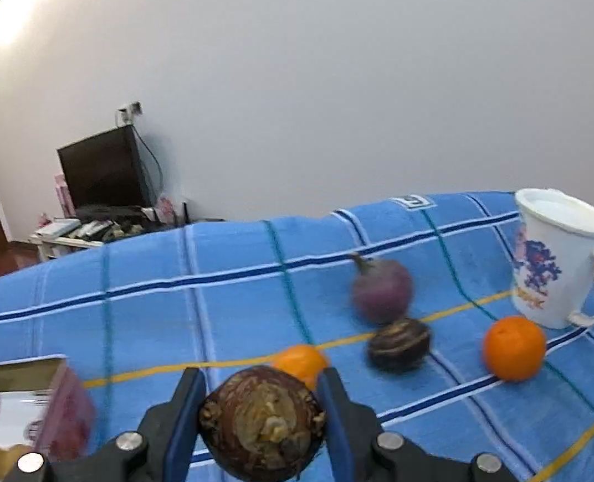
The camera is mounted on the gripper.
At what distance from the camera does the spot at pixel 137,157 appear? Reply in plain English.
Relative to the camera, the spot at pixel 137,157 sits at a depth of 1530 mm.

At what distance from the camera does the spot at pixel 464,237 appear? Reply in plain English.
Relative to the camera, the spot at pixel 464,237 sits at a depth of 316 mm.

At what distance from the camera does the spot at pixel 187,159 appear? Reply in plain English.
Relative to the camera, the spot at pixel 187,159 sits at a depth of 1556 mm.

